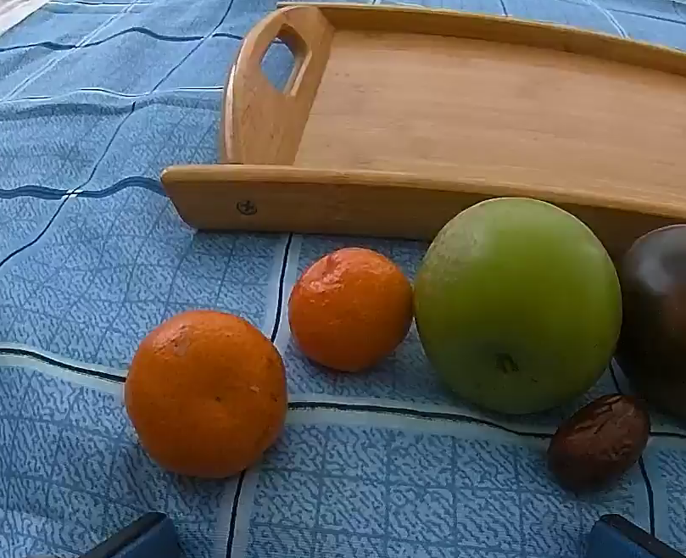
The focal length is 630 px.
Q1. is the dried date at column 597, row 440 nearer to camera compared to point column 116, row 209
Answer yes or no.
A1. yes

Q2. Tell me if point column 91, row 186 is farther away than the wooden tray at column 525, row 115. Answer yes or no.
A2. no

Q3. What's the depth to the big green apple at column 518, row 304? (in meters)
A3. 0.154 meters

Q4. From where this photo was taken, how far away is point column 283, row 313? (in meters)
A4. 0.205 meters

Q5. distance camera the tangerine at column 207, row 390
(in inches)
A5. 5.7 inches

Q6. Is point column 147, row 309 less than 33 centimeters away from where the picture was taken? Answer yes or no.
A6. yes

